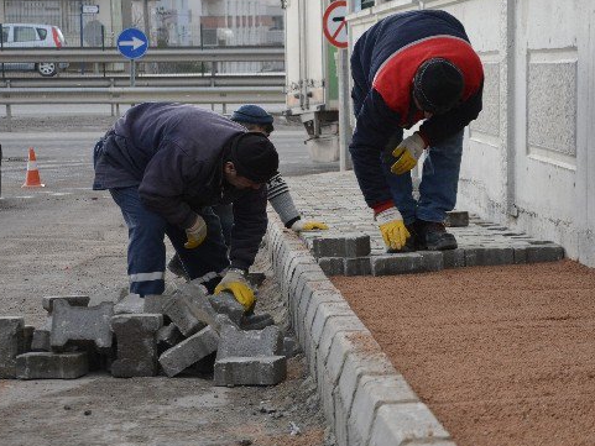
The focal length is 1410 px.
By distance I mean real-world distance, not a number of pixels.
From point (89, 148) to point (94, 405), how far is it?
20568 millimetres

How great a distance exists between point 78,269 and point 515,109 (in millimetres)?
3540

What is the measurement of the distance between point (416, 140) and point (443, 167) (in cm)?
39

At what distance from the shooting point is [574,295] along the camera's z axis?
712cm

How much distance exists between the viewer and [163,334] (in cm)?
699

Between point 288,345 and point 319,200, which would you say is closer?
point 288,345

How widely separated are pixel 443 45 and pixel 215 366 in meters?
2.58

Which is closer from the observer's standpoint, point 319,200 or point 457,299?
point 457,299

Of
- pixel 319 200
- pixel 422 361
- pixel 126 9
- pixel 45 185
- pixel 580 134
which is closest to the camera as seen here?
pixel 422 361

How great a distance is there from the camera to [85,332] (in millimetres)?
7003

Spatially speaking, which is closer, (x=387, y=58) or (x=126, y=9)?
(x=387, y=58)

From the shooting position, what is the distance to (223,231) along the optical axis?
9433 mm

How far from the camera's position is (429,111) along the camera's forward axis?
317 inches

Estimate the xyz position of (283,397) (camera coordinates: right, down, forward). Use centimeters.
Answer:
(-6, 79, 643)

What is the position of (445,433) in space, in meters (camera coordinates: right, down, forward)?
(0.43, 0.61, 4.08)

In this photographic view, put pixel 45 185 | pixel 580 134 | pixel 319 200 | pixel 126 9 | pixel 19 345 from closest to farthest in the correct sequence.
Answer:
1. pixel 19 345
2. pixel 580 134
3. pixel 319 200
4. pixel 45 185
5. pixel 126 9

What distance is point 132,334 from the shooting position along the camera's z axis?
6923mm

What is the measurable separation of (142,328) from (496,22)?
4.77m

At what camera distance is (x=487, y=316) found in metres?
6.61

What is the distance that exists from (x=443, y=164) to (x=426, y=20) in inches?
39.3

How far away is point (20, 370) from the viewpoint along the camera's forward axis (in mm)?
6983

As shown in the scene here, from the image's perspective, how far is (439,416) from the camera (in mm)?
4591

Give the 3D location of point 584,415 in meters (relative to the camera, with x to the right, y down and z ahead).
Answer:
(0.92, 0.62, 4.53)
